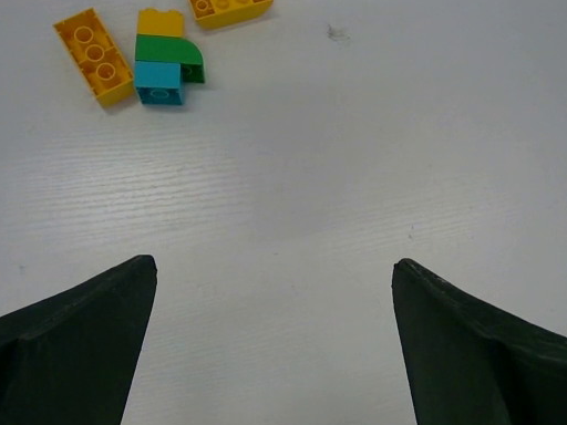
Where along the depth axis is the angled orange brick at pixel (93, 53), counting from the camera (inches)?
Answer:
It's about 12.3in away.
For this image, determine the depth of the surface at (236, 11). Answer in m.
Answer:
It's 0.333m away.
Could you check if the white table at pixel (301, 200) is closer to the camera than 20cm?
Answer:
no
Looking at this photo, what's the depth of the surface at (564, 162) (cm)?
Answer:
It's 36.7cm away.
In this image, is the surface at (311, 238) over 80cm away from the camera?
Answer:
no
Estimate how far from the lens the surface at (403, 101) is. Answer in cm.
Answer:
35.7cm.
